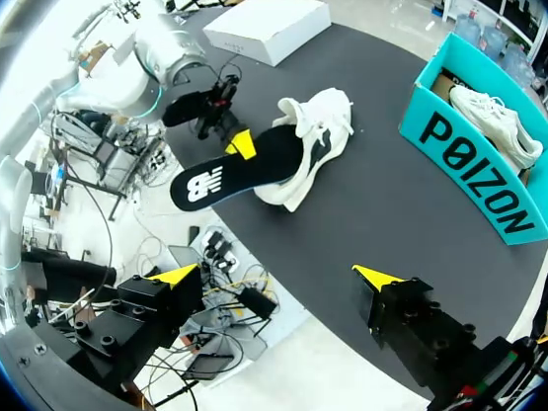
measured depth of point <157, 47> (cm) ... 24.1
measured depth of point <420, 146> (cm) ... 34.5
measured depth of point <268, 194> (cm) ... 34.9
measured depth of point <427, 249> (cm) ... 31.9
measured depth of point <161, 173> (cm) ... 162.3
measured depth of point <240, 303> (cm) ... 105.8
